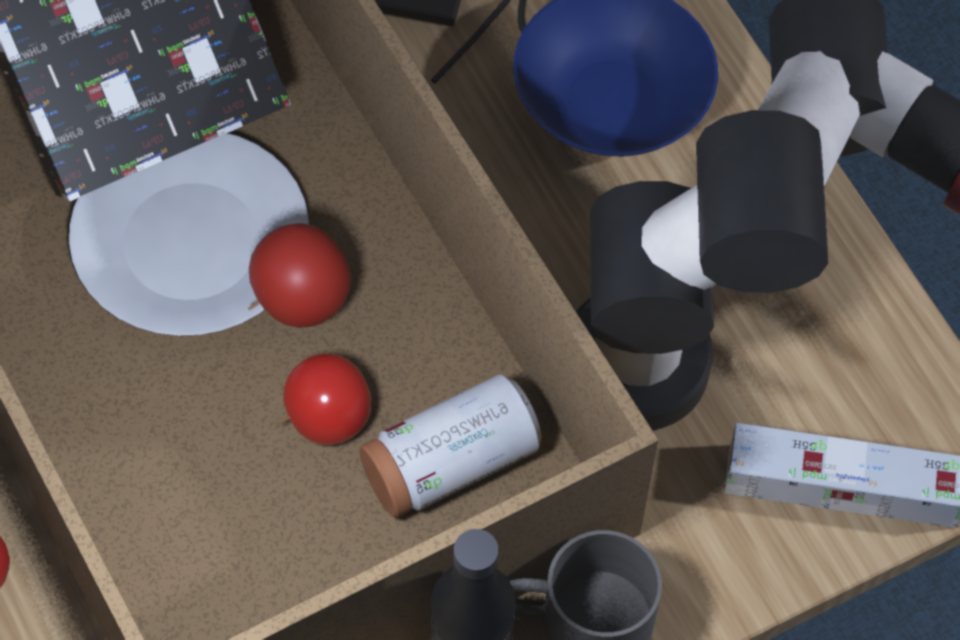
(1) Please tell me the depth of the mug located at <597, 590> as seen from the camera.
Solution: 6.4 feet.
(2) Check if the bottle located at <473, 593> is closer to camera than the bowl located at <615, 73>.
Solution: Yes
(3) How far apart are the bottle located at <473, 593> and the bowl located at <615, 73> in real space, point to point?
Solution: About 2.0 feet, straight-line.
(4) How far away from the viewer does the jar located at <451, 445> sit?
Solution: Looks like 6.3 feet.
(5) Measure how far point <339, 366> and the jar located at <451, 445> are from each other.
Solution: About 0.4 feet.
